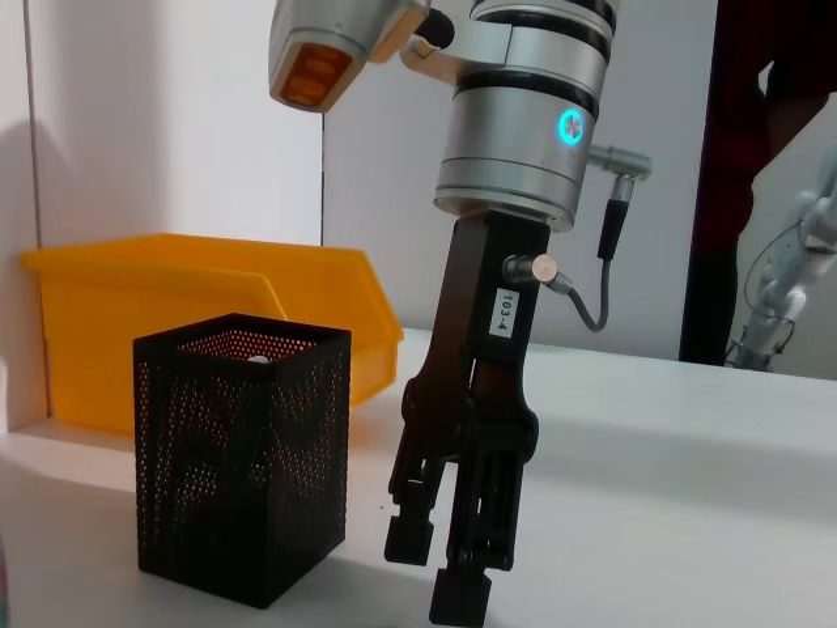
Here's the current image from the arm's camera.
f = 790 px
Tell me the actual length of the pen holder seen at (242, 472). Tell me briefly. close to 13.8 cm
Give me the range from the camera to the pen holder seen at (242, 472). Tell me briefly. Depth: 33.4 cm.
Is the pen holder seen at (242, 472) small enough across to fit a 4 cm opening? No.
